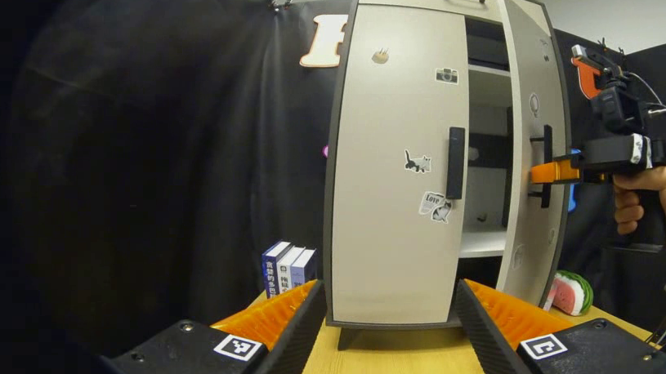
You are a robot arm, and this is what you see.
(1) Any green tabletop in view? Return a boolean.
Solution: false
